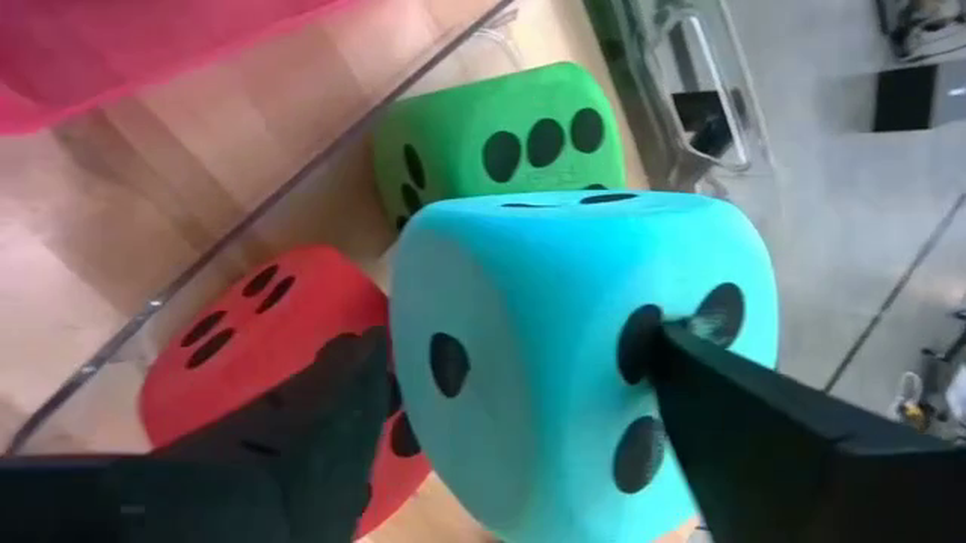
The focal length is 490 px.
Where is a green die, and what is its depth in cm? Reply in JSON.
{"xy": [498, 144], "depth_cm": 16.4}
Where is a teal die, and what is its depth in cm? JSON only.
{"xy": [559, 347], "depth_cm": 9.5}
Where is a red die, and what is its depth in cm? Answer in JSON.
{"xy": [243, 347], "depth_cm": 14.7}
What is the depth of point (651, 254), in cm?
10.1
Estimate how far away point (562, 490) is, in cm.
10.1
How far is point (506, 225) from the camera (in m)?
0.11
